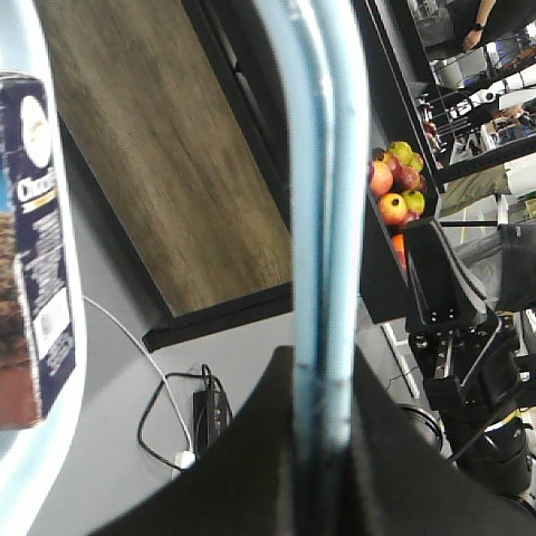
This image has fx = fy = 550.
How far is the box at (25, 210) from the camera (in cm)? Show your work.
Real size: about 12.1 cm
Edges: (25, 75), (25, 427)
Size in the image = 427 - 75 = 352 px
Distance = focal length * real size / size in the image = 550 * 12.1 / 352 = 18.9 cm
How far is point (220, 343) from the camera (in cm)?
181.9
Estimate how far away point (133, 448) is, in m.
1.366
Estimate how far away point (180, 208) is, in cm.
130.5
